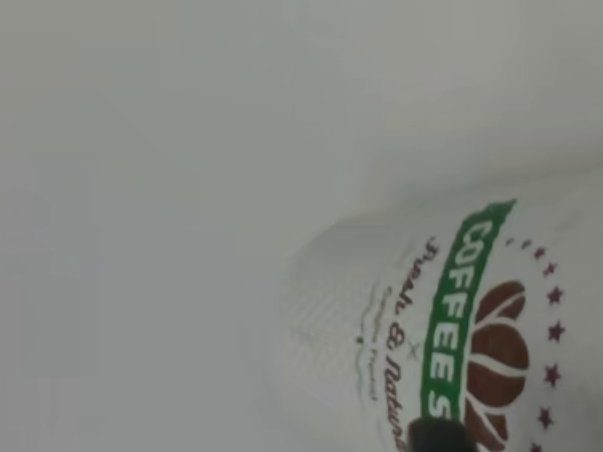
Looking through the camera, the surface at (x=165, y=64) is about 33.4 centimeters away.
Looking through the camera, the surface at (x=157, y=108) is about 33.9 centimeters away.
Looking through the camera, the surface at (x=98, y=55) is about 36.2 centimeters away.
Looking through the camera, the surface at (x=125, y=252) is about 35.9 centimeters away.
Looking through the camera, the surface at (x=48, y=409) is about 40.3 centimeters away.
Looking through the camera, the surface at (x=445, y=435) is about 11.5 centimeters away.
